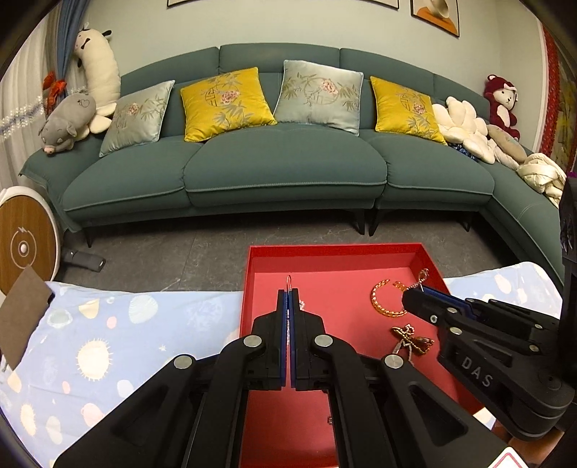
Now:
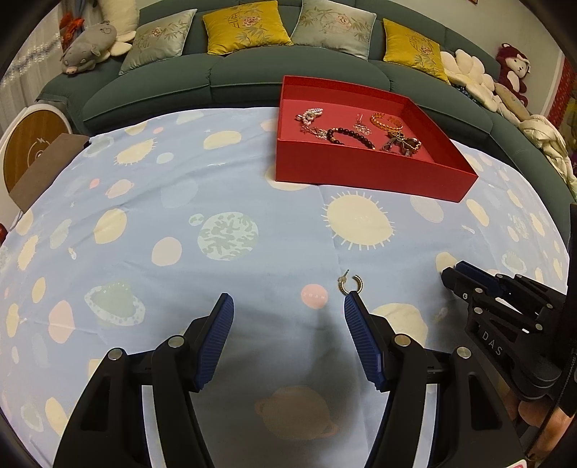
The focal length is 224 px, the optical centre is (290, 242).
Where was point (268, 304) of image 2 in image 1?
out of view
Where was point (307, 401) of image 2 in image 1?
out of view
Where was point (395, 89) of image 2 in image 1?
[393, 174]
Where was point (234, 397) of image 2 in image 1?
out of view
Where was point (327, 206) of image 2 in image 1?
out of view
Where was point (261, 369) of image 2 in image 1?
out of view
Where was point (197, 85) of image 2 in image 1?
[171, 188]
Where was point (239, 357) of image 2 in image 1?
out of view
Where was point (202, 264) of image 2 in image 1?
out of view
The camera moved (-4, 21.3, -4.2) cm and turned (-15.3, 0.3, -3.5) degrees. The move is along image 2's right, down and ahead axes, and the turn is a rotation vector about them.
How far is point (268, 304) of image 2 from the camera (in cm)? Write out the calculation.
Match in image 1: out of view, so can't triangulate
Depth ≈ 15.1 cm
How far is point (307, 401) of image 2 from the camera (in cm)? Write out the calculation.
Match in image 1: out of view, so can't triangulate
Depth ≈ 11.5 cm
